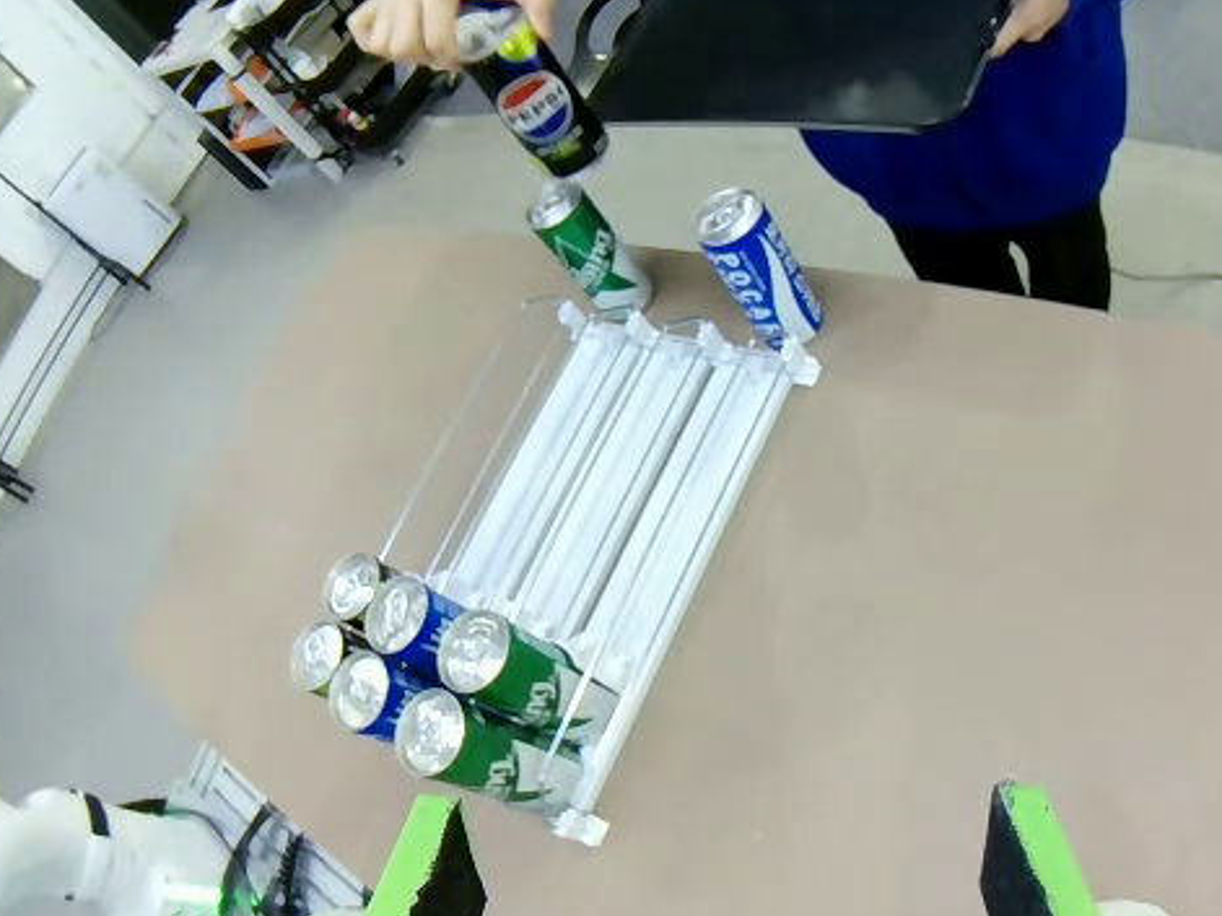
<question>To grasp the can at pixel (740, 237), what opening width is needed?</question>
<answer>~52 mm</answer>
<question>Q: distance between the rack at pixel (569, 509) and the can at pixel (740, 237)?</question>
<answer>~251 mm</answer>
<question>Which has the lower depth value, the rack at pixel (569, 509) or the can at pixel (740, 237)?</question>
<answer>the can</answer>
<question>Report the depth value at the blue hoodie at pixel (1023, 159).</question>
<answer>~880 mm</answer>
